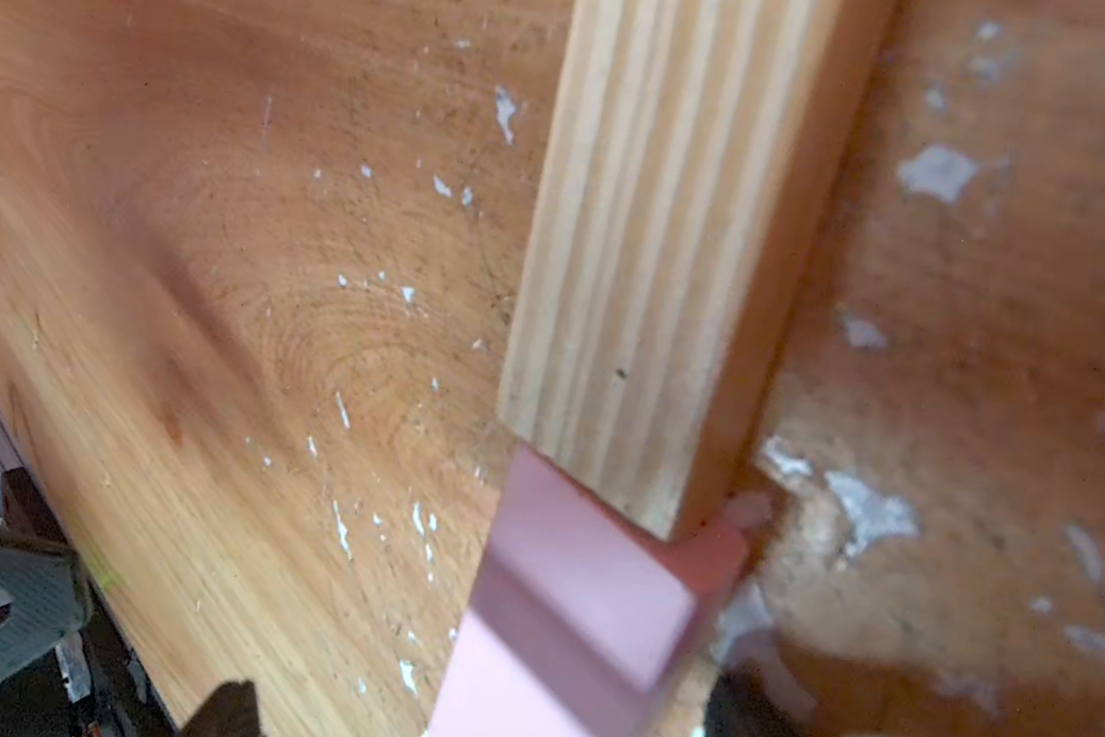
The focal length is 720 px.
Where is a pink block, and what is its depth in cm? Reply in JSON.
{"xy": [589, 611], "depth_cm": 9.3}
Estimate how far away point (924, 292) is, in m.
0.075
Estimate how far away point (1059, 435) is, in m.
0.069
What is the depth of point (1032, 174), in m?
0.067
